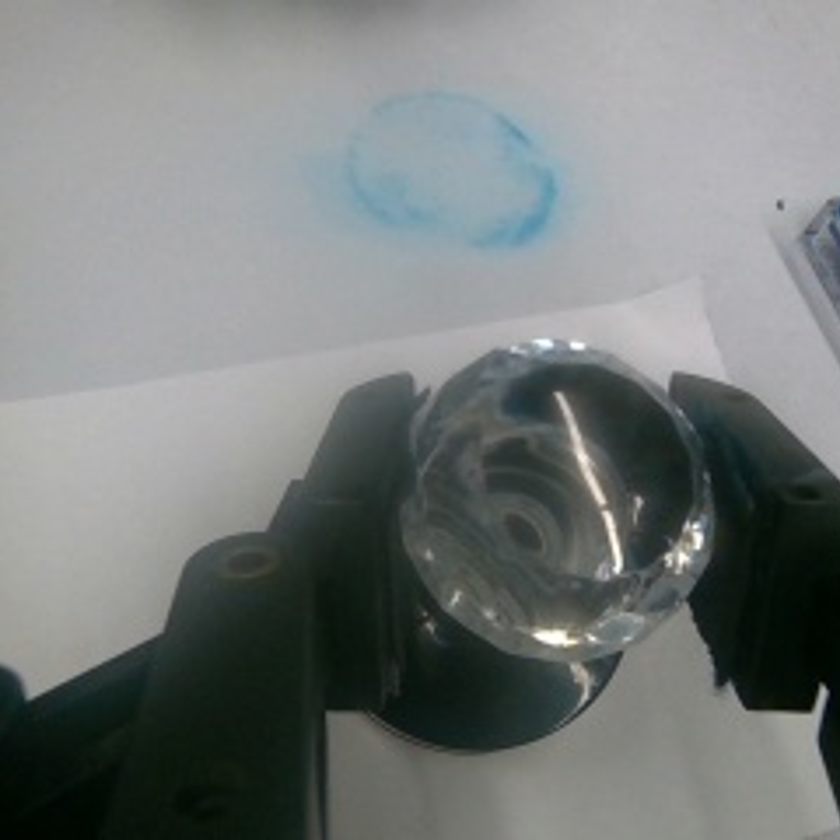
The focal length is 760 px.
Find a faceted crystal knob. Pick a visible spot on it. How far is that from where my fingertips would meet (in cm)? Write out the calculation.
Where the fingertips would meet: pixel (538, 464), depth ≈ 11.2 cm
Faceted crystal knob: pixel (558, 498), depth ≈ 8.8 cm
Ahead = object depth - fingertip depth = 8.8 - 11.2 = -2.4 cm
Right of the fingertips ≈ 0.0 cm
Down from the fingertips ≈ 0.3 cm
Total distance = sqrt(ahead^2 + right^2 + down^2) = sqrt((-2.4)^2 + 0.0^2 + 0.3^2) = 2.4 cm
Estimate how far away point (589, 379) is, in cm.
9.1
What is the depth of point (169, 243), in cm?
15.5
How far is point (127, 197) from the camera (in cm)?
15.7
